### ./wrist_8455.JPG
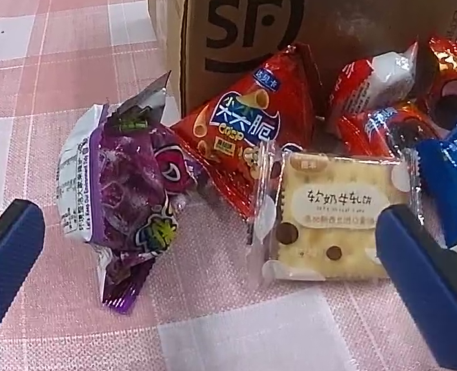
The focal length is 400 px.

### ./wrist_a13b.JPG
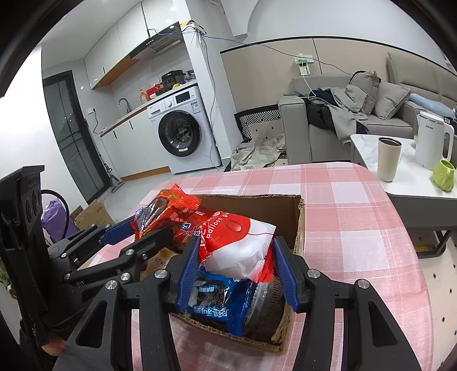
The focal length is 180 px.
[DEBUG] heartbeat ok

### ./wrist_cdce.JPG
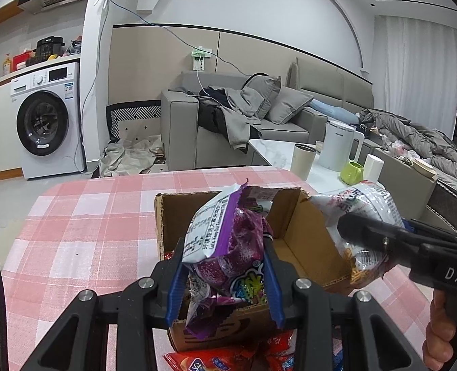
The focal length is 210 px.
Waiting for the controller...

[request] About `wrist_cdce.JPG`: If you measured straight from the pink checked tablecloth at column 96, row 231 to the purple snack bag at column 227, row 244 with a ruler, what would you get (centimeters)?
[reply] 42.1
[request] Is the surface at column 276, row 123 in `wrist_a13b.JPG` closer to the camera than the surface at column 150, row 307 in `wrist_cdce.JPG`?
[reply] no
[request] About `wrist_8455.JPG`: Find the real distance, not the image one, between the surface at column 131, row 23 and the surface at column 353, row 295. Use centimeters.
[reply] 35.9
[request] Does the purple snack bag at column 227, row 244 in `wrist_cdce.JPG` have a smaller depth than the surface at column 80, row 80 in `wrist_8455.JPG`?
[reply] yes
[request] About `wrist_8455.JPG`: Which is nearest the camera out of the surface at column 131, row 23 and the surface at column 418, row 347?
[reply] surface at column 418, row 347
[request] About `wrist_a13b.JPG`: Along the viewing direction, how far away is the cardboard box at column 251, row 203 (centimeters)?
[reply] 25.2
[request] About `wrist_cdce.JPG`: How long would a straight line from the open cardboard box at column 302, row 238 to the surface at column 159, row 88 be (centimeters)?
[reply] 240.9
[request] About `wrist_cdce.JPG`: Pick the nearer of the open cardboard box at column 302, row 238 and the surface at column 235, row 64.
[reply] open cardboard box at column 302, row 238
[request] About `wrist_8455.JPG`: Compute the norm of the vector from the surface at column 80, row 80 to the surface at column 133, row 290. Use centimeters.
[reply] 21.6
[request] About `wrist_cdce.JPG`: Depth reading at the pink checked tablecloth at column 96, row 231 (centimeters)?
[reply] 38.4
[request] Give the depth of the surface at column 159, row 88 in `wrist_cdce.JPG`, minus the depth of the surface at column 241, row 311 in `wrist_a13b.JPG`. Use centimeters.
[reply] 204.2
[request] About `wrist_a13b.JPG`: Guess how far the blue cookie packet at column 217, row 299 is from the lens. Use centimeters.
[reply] 14.7
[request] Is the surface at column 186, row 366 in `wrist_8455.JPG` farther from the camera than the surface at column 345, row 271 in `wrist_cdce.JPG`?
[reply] no
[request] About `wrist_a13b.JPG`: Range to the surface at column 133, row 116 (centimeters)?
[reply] 185.9
